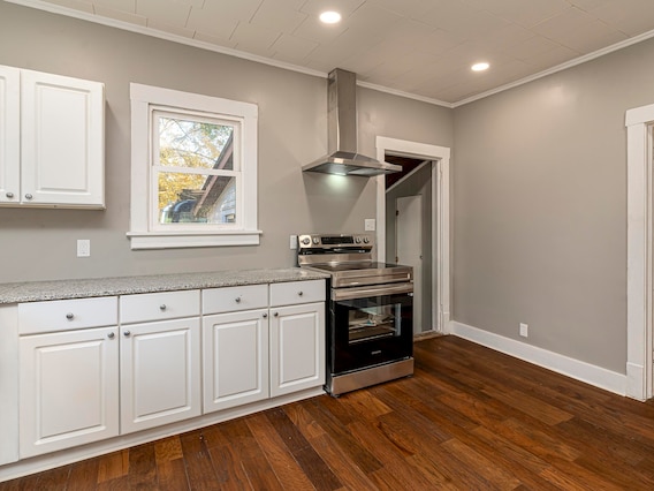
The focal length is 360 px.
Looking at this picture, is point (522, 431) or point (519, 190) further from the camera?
point (519, 190)

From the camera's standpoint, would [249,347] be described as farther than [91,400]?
Yes

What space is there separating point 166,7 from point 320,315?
236 centimetres

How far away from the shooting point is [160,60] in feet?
8.89

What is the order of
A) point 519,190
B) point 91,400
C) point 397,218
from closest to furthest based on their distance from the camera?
point 91,400
point 519,190
point 397,218

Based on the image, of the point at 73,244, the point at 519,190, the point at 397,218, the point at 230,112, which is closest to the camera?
the point at 73,244

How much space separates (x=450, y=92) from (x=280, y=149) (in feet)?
6.63

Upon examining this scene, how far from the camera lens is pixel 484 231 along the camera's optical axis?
3.92 metres

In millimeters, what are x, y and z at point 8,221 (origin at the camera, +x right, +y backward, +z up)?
(-2011, -2294, 149)

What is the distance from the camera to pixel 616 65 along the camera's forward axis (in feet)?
9.17

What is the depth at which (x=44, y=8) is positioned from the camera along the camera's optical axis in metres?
2.36

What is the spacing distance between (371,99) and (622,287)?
274cm

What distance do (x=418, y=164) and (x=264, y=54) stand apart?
2526mm

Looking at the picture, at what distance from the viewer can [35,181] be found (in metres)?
2.15

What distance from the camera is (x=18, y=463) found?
1937mm

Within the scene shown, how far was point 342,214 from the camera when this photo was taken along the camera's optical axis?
140 inches

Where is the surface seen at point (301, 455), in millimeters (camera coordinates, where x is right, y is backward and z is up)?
(-148, -2070, -1209)

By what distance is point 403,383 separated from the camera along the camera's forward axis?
301cm

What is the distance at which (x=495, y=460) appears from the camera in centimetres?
200

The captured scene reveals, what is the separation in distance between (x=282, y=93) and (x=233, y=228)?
4.21 feet

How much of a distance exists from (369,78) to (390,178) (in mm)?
1926

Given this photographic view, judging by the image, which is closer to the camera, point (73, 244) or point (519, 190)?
point (73, 244)

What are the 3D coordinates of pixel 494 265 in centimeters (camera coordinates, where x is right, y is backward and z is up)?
(179, -381, -22)
